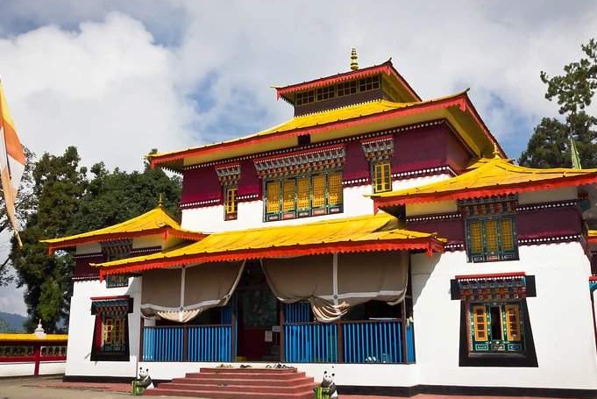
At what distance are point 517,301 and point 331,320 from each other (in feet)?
14.7

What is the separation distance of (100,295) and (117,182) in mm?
15468

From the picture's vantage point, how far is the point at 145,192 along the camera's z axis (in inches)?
1366

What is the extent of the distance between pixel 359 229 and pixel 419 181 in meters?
2.40

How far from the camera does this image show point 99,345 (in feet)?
65.9

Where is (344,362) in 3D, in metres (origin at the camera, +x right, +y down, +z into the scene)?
(1.15, 4.02, 14.69)

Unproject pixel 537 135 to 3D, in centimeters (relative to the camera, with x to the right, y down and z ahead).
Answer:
(1776, -475, 4421)

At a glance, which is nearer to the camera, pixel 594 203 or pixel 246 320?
pixel 594 203

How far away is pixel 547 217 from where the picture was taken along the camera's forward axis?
13.9 meters

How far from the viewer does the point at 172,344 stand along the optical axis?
57.2 ft

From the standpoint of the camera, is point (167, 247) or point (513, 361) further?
point (167, 247)

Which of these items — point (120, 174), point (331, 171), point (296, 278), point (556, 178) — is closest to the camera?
point (556, 178)

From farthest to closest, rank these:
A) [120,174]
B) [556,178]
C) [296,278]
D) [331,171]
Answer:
[120,174]
[331,171]
[296,278]
[556,178]

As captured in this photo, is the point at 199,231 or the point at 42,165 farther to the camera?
the point at 42,165

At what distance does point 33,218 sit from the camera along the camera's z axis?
35305 millimetres

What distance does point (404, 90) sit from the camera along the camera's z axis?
72.8 ft

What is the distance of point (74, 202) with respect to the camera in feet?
116

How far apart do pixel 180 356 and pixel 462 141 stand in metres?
10.7

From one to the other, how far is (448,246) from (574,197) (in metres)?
3.12

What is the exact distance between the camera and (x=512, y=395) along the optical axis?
44.0ft

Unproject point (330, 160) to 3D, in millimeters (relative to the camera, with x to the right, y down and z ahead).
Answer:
(1016, -1234, 18727)

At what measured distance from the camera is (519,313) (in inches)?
545

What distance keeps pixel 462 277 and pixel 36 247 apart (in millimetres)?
27544
